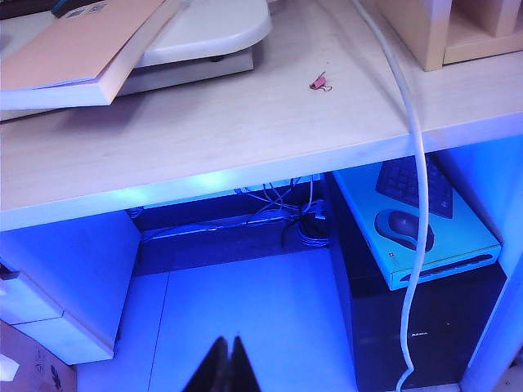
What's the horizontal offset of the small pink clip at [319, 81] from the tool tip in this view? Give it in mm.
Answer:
right by 58
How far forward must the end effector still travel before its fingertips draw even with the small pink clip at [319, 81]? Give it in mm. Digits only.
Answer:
329
